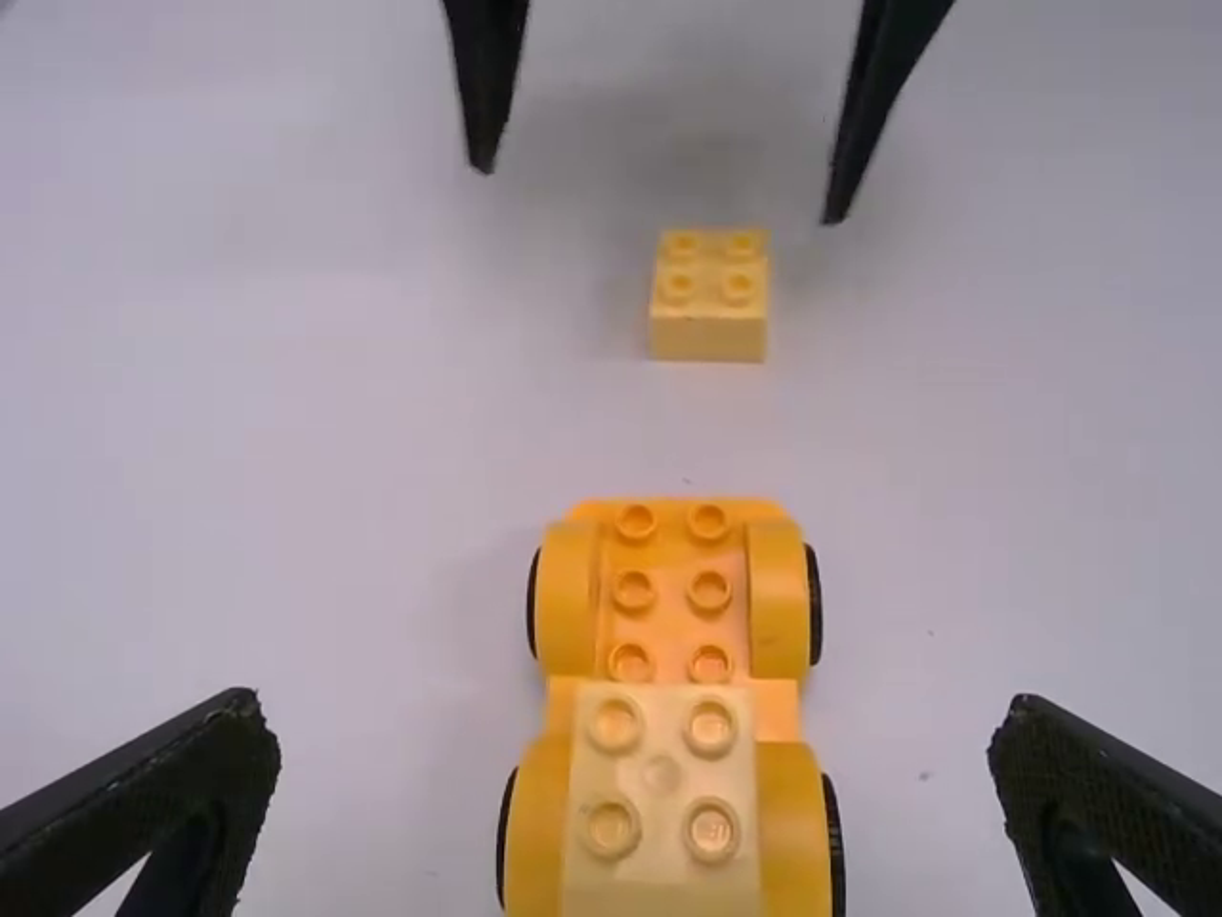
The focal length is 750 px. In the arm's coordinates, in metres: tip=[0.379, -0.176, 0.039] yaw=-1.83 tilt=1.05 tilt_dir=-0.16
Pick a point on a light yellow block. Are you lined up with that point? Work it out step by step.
Light yellow block: pixel (661, 780)
Spot straight below the gripper: (667, 786)
Offset right in the image ≈ -0.001 m
Offset up in the image ≈ 0.001 m
Image right, in the arm's axes = (cos(yaw), sin(yaw)) = (cos(-1.83), sin(-1.83)) = (-0.256, -0.967)
Image up, in the arm's axes = (-sin(yaw), cos(yaw)) = (0.967, -0.256)
Move = offset right * image right + offset up * image up = -0.001 * (-0.256, -0.967) + 0.001 * (0.967, -0.256) = (0.001, 0.001) m
Target = tip + move = (0.379, -0.176) + (0.001, 0.001) = (0.380, -0.175) m
Distance to move = sqrt(0.001^2 + 0.001^2) = 0.001 m
Lined up (within 0.02 m)? 0.001 < 0.02, so yes
